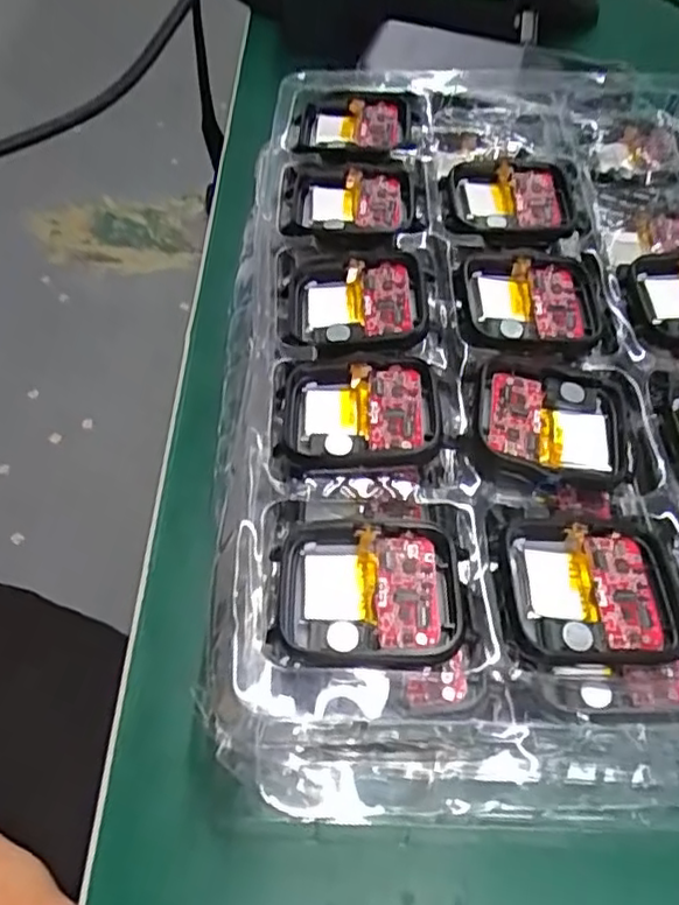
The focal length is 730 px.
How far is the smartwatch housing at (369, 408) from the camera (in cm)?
20.6
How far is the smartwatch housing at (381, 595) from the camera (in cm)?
17.7
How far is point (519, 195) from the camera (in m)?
0.260
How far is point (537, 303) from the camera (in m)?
0.234
